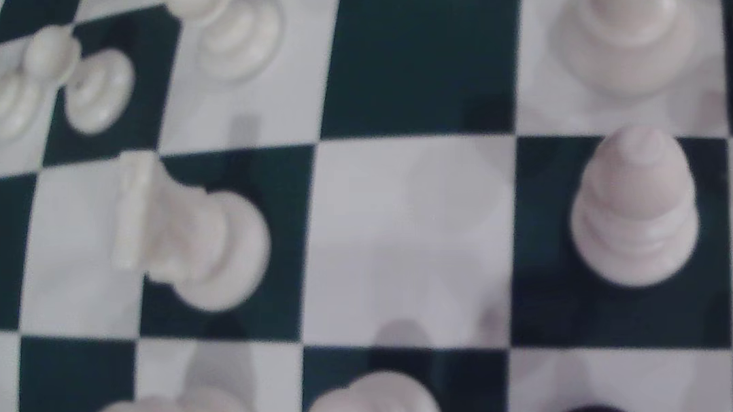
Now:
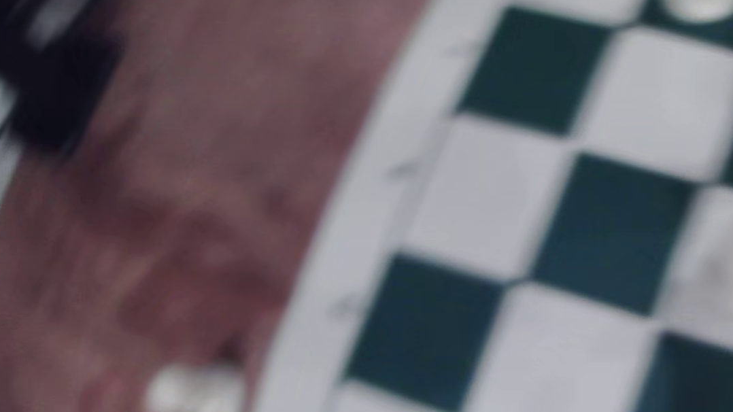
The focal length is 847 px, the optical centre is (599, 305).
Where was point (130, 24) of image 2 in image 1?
out of view
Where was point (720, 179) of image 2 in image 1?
[153, 324]
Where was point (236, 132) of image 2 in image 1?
out of view
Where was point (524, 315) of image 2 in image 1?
out of view
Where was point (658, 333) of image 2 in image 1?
out of view
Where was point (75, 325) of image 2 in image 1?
out of view
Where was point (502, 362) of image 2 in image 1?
out of view
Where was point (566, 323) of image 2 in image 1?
out of view
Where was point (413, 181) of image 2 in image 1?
out of view
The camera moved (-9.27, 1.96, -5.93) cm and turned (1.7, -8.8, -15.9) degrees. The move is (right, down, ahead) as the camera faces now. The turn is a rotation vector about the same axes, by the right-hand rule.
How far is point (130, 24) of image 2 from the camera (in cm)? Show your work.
In image 1: out of view, so can't triangulate
Depth by eye ≈ 25.0 cm
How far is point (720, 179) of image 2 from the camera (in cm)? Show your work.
In image 1: (153, 324)
Lens distortion: too large to triangulate
Depth by eye ≈ 21.1 cm
